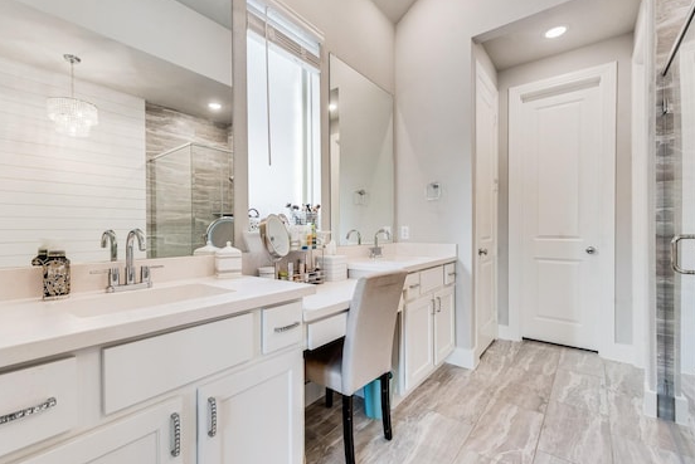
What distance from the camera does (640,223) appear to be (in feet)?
8.21

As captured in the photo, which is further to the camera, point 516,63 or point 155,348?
point 516,63

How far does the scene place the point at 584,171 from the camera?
2.88m

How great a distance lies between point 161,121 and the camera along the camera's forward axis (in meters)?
1.34

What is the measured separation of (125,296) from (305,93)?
149 cm

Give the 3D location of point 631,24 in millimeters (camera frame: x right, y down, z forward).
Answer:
(2132, -1568, 2545)

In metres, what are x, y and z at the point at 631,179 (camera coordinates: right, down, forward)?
(2.21, -0.42, 2.65)

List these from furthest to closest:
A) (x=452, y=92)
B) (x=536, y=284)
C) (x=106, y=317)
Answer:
(x=536, y=284) > (x=452, y=92) > (x=106, y=317)

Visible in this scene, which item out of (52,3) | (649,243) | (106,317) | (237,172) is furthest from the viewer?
(649,243)

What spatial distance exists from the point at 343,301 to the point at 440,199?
1556 millimetres

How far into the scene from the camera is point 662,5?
6.09ft

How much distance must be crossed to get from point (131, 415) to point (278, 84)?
166cm

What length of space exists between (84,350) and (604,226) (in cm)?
340

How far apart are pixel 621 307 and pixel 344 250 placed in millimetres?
2303

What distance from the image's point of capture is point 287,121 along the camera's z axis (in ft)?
6.20

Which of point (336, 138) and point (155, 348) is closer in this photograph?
point (155, 348)

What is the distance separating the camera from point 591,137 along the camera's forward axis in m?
2.84

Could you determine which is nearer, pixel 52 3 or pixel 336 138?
pixel 52 3

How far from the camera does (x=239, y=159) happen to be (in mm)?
1609

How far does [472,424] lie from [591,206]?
2130 mm

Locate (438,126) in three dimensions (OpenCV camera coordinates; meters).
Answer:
(0.72, -0.85, 2.64)

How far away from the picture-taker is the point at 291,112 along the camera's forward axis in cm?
192

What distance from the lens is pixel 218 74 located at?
1.52 m
